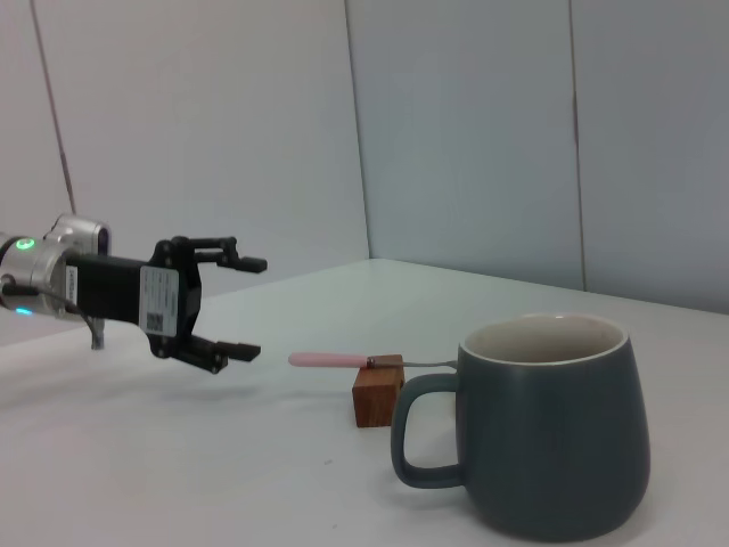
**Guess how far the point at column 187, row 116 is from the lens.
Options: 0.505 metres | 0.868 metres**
0.868 metres

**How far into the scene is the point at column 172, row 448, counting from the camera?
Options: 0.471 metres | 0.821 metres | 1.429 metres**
0.471 metres

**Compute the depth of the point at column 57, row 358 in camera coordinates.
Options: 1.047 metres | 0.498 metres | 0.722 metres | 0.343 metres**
0.722 metres

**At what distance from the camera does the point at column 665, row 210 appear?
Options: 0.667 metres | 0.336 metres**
0.667 metres

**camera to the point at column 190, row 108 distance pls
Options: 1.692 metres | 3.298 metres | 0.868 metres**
0.868 metres

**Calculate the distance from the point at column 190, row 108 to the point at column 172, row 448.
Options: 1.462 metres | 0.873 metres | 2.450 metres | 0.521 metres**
0.521 metres

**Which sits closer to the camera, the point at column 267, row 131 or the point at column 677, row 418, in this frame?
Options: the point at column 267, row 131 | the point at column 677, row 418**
the point at column 677, row 418

